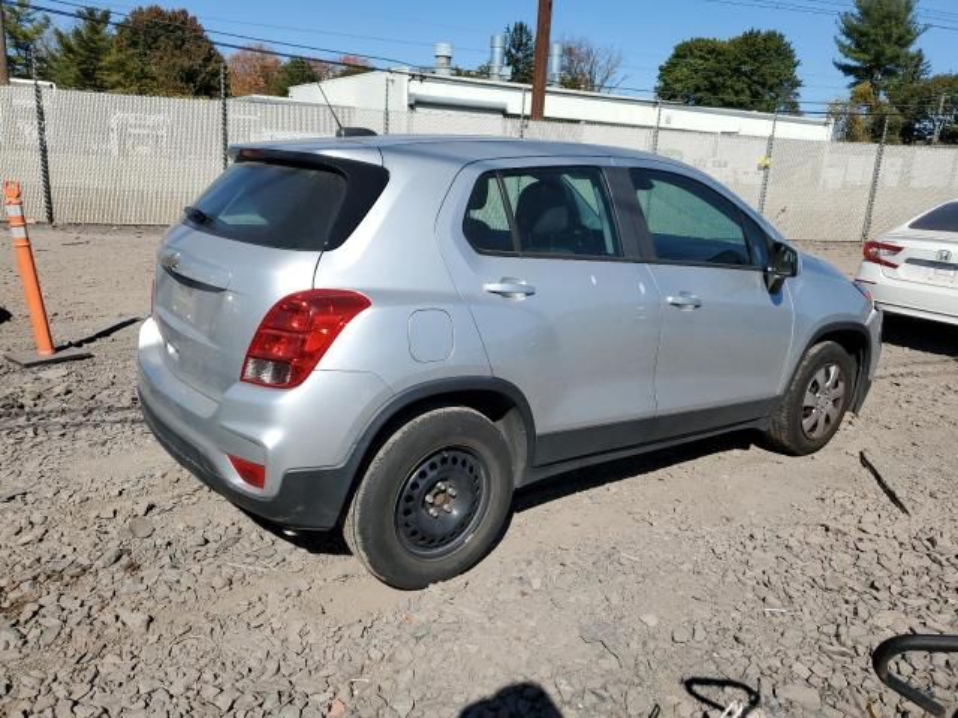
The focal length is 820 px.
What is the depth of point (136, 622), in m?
3.12
